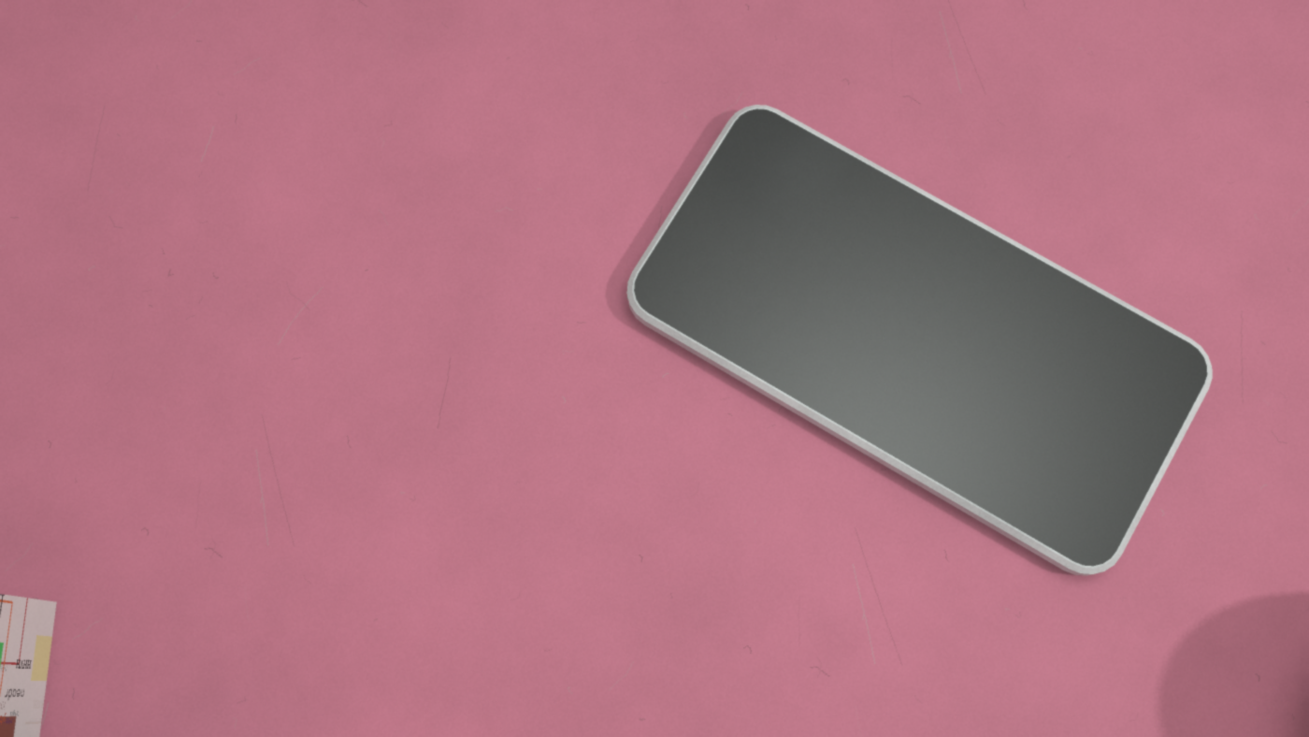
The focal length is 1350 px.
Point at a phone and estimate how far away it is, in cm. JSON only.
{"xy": [922, 339], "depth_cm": 37.7}
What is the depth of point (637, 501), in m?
0.375
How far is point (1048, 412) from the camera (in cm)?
37.2
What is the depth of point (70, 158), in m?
0.399
